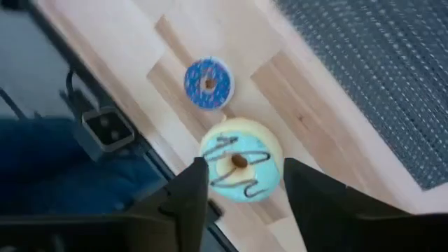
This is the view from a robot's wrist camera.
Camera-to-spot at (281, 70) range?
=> 197 mm, roughly.
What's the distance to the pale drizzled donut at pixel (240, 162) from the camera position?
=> It's roughly 214 mm from the lens.
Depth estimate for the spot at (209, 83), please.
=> It's about 202 mm away.
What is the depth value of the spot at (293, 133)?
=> Around 211 mm.
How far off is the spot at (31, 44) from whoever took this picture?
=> 270 mm or so.
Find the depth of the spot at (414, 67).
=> I'd estimate 168 mm.
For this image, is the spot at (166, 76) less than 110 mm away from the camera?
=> Nope
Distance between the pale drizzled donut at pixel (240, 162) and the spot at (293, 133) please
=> About 56 mm.
